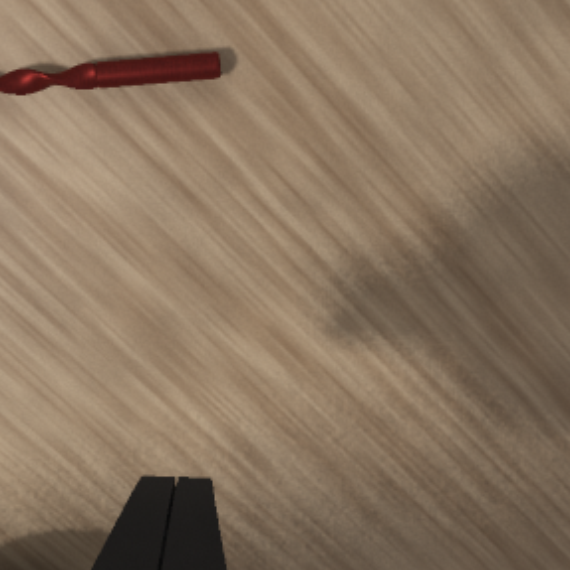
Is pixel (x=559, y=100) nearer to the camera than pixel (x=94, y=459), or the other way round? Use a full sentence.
The nearer to the camera, of pixel (x=94, y=459) and pixel (x=559, y=100), is pixel (x=559, y=100).
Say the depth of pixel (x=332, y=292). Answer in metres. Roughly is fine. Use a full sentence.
In camera coordinates, pixel (x=332, y=292) has a depth of 0.20 m.
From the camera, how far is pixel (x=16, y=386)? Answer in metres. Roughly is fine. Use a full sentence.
Pixel (x=16, y=386) has a depth from the camera of 0.20 m.
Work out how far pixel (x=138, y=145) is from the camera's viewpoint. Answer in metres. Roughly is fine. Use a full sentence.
Pixel (x=138, y=145) is at a depth of 0.18 m.
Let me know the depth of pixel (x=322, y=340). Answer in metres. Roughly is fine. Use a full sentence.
Looking through the camera, pixel (x=322, y=340) is about 0.20 m away.
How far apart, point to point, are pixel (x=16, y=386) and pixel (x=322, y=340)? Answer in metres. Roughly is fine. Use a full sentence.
The actual distance between pixel (x=16, y=386) and pixel (x=322, y=340) is close to 0.09 m.
